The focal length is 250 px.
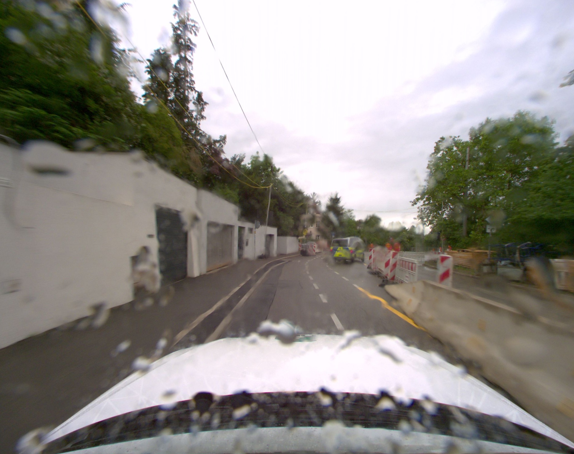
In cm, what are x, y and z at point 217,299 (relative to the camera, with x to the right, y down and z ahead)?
(-174, 181, 621)

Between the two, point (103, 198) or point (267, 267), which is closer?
point (103, 198)

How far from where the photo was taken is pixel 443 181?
2224 centimetres

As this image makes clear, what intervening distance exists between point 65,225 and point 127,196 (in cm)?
202

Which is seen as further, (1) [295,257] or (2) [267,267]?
(1) [295,257]

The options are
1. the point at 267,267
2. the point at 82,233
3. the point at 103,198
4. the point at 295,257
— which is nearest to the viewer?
the point at 82,233

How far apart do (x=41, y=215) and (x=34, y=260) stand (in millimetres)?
665

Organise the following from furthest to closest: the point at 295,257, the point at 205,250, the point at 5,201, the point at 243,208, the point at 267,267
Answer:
the point at 295,257 → the point at 243,208 → the point at 267,267 → the point at 205,250 → the point at 5,201

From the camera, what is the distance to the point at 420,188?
2867 cm

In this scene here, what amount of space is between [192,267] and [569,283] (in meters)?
12.6

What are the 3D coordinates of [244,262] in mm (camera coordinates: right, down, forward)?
(-2765, 2331, 16412)

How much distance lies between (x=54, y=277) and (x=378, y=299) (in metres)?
6.81

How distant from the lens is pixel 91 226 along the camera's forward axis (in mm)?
4746

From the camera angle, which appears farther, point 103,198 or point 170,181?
point 170,181

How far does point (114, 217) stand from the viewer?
5392 mm

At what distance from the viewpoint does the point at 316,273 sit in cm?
1194

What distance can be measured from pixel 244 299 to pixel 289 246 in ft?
75.0

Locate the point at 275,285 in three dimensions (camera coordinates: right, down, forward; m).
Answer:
(-0.38, 2.04, 8.62)

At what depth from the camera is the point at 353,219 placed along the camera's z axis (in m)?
74.7

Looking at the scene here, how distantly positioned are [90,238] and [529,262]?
15971 mm

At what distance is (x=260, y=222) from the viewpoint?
839 inches

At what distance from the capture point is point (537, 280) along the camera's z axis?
29.0ft

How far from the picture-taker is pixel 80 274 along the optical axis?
14.4 ft
